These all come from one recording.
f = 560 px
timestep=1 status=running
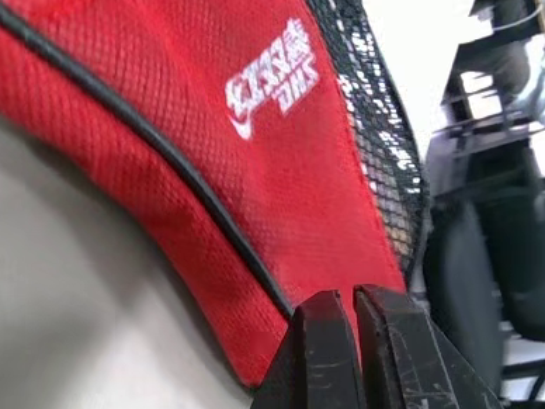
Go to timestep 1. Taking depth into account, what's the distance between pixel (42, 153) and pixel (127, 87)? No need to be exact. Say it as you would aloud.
Two centimetres
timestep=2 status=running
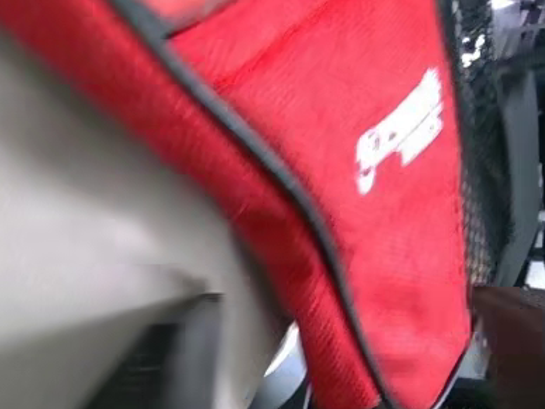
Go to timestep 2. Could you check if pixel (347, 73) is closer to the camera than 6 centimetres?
Nope
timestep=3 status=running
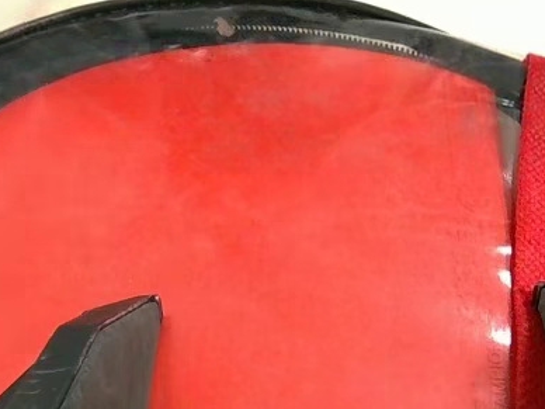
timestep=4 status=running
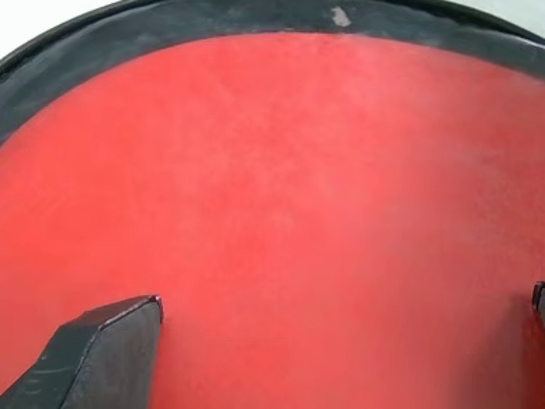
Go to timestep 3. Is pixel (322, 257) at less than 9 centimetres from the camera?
Nope
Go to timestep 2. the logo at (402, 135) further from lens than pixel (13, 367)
Yep
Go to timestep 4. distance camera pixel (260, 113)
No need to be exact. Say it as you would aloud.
Fourteen centimetres
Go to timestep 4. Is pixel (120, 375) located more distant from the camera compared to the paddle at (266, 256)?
Nope
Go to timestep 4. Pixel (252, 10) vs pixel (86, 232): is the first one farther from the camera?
Yep
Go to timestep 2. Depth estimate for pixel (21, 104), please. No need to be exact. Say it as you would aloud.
Nine centimetres
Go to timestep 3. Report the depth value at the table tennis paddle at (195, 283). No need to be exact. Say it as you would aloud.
Twelve centimetres
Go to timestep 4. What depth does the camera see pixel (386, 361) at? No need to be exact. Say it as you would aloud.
Ten centimetres
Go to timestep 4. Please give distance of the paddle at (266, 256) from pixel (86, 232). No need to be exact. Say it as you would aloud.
Four centimetres
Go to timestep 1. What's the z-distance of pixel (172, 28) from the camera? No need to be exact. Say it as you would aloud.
Ten centimetres
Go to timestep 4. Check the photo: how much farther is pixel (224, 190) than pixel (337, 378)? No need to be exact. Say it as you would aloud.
Three centimetres
